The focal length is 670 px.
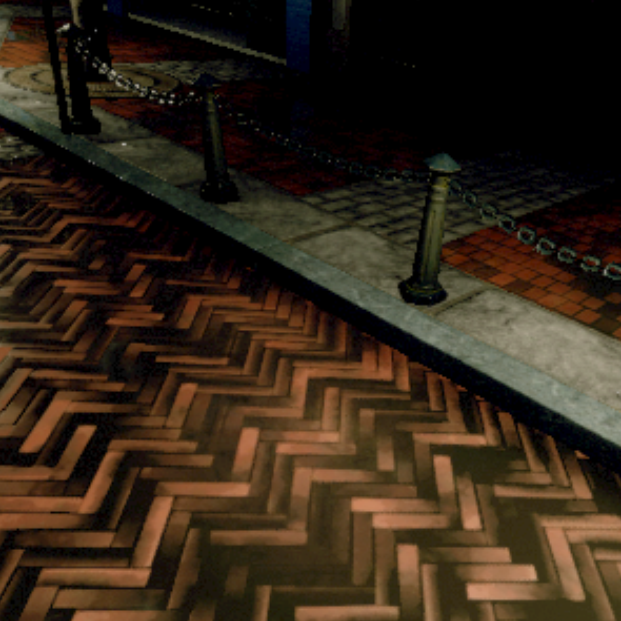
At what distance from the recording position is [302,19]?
9766 millimetres

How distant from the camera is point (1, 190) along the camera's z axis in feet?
18.4

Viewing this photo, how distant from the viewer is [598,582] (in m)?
2.32

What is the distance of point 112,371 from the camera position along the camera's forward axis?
3.51 metres

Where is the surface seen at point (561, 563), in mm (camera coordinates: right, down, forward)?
(963, 969, 2398)

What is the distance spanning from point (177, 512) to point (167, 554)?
0.20 metres

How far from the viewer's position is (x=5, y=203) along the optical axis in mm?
5387

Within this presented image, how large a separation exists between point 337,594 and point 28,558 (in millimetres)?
1070

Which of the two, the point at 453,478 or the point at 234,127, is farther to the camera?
the point at 234,127

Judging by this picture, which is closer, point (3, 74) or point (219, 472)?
point (219, 472)

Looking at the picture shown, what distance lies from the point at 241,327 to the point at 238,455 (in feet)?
3.59

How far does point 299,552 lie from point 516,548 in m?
0.83

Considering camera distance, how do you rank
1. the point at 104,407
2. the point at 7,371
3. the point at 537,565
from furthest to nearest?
the point at 7,371, the point at 104,407, the point at 537,565

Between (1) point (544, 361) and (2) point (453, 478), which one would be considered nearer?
(2) point (453, 478)

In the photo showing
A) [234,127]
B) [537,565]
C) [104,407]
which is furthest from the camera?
[234,127]

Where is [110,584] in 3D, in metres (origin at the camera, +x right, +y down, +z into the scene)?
(-0.65, 0.93, 2.38)

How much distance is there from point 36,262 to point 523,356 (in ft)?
9.94

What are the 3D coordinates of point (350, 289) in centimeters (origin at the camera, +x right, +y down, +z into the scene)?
(27, -12, 403)

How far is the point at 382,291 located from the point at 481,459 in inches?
54.5

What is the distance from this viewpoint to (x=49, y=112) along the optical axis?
7.10 meters

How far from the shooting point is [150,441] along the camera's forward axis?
3039 millimetres

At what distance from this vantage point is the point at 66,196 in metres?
5.56

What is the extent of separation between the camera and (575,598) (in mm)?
2254
